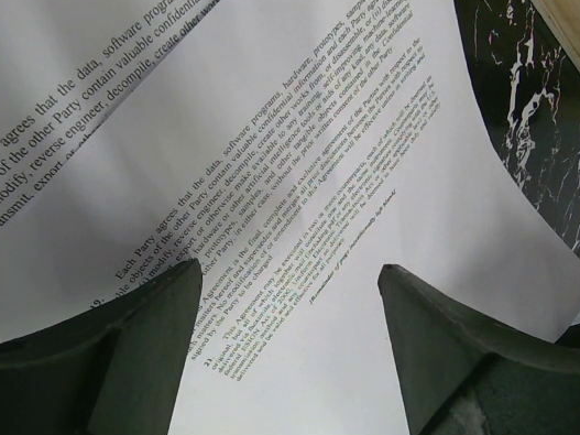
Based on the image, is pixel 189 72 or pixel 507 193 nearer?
pixel 189 72

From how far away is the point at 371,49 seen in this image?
16.9cm

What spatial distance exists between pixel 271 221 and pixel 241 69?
0.191 ft

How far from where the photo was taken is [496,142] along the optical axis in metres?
0.26

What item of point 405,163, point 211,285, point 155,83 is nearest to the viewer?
point 155,83

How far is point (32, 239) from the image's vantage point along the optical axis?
115 mm

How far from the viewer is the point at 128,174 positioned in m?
0.13

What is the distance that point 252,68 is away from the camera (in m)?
0.14

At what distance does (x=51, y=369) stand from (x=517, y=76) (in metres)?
0.27

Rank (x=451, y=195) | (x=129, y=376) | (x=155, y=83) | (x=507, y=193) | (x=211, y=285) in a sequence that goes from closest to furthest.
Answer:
(x=129, y=376)
(x=155, y=83)
(x=211, y=285)
(x=451, y=195)
(x=507, y=193)

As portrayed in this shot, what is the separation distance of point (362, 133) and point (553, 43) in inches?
6.74

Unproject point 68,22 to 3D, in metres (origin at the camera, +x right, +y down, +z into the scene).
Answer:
(-0.054, -0.047, 0.104)

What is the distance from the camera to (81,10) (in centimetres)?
10.4

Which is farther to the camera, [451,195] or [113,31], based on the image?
[451,195]

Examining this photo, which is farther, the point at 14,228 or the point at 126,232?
the point at 126,232

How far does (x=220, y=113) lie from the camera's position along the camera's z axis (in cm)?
13.8

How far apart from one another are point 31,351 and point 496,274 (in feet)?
1.06

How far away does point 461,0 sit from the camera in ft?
0.64

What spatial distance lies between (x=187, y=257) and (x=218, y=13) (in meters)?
0.08

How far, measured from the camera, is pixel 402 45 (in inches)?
7.05

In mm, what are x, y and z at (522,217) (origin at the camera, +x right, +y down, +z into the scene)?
(174, 0, 319)

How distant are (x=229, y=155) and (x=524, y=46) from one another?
7.81 inches

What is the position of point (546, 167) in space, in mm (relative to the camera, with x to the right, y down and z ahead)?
(193, -37, 320)
